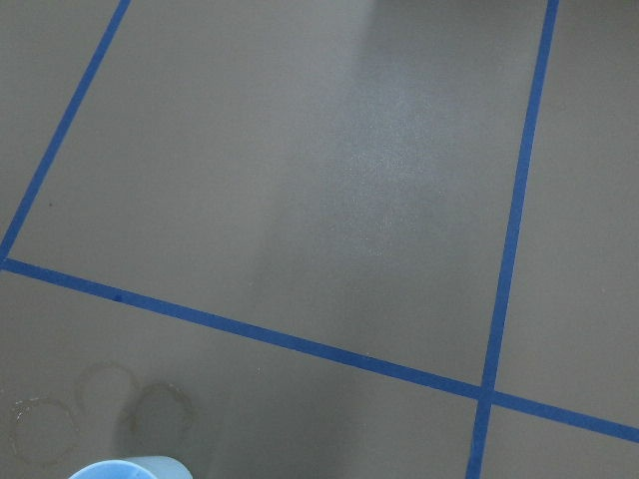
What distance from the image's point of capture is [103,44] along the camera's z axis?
431 millimetres

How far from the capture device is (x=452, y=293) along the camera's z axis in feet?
1.206

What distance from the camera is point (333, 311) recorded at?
1.192ft

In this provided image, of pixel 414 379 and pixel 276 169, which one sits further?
pixel 276 169

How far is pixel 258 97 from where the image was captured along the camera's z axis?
41.6cm

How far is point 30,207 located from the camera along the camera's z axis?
38.7 centimetres

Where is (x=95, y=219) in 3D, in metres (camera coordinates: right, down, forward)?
(-0.187, -0.016, 0.384)

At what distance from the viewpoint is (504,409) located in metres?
0.344

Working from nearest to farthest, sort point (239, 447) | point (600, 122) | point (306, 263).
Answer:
point (239, 447) < point (306, 263) < point (600, 122)

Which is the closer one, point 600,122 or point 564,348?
point 564,348

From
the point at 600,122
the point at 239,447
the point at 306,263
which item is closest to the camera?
the point at 239,447

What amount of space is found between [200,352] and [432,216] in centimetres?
21.7

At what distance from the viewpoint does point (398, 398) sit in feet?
1.135

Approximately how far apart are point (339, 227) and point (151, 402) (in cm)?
19.8

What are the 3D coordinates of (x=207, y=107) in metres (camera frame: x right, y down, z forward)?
(-0.101, -0.117, 0.413)

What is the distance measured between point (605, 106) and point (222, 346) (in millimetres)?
394

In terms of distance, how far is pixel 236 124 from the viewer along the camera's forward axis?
408mm

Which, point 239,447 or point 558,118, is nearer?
point 239,447

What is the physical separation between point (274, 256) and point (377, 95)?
0.175 metres

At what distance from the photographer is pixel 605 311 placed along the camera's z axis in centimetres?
36.4

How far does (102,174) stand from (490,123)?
0.342 m

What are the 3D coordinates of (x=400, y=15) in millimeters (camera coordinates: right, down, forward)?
(77, -213, 440)

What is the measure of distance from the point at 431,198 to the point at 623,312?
0.574 feet
